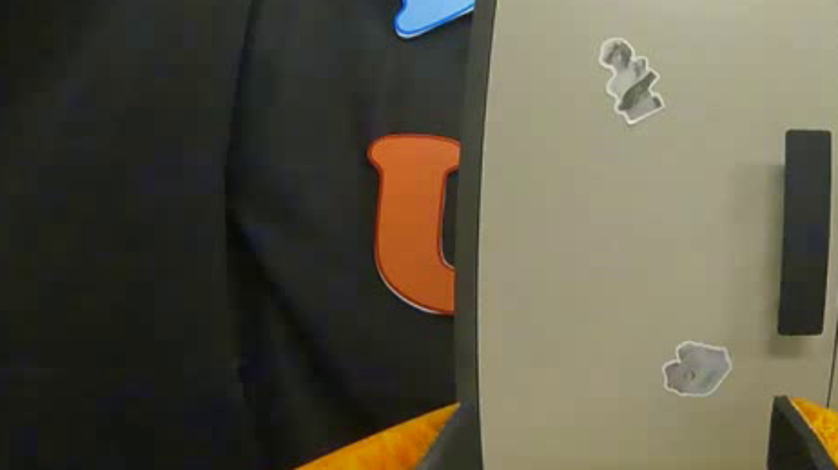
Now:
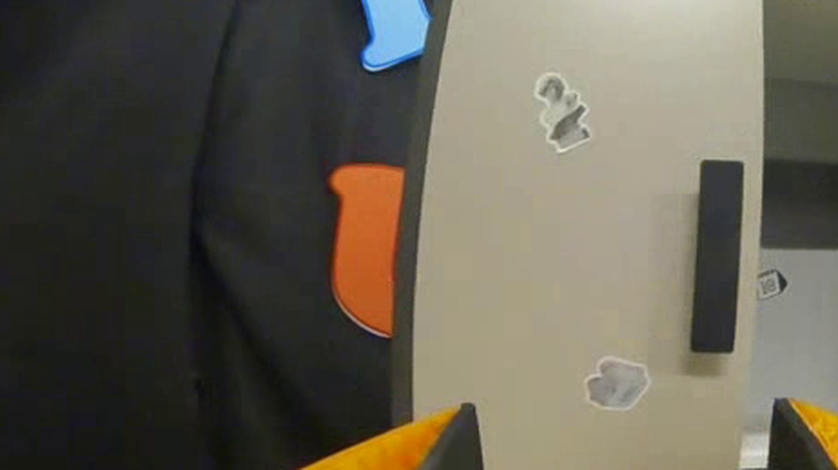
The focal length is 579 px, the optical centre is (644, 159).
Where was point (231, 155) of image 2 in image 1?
[264, 134]
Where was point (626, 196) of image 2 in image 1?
[703, 170]
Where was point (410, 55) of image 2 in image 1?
[447, 19]
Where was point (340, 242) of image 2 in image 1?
[382, 217]
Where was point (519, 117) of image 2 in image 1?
[583, 86]
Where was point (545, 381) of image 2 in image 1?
[620, 369]
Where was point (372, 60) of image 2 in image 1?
[406, 27]
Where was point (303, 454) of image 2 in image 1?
[351, 435]
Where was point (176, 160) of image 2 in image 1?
[207, 143]
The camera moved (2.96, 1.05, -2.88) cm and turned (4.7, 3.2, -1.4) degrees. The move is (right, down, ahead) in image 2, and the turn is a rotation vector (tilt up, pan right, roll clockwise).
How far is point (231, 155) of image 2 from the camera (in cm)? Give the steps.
In image 1: (264, 134)
Lens distortion: too large to triangulate
Estimated depth ≈ 76.5 cm
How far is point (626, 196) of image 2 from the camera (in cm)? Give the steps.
In image 1: (703, 170)
Lens distortion: small
Without the rotation = (703, 170) rotated by (-4.7, -3.2, 1.4) degrees = (670, 219)
Shift in x = 670 - 626 = 44 px
Pixels from centre = 670 - 644 = 26 px
Depth = (focal length · move right - pixels from centre · move ahead) / shift = (579 · 2.96 - 26 · (-2.88)) / 44 = (1713.84 - (-74.88)) / 44 = 1788.72 / 44 = 40.7 cm
